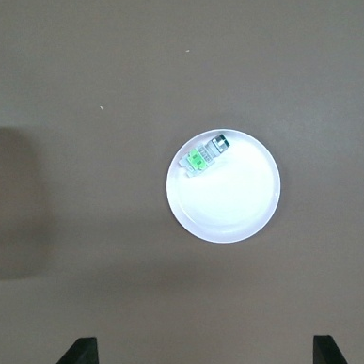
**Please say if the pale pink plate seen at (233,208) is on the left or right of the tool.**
I'm going with right.

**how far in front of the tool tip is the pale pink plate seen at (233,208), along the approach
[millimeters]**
That'd be 448 mm.

